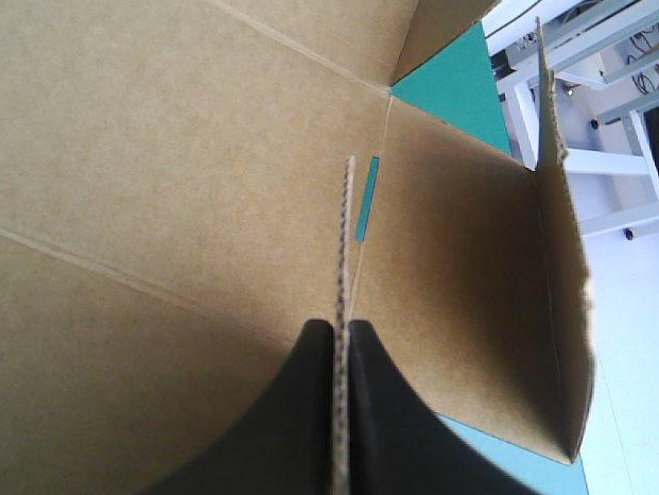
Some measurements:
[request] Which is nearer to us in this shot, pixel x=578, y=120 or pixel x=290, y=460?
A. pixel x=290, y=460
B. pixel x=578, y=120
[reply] A
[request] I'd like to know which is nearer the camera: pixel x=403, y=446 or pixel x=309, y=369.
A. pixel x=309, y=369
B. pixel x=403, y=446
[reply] B
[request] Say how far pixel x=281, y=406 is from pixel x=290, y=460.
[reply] 1.5 centimetres
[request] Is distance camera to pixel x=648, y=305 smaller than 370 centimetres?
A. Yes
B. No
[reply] A
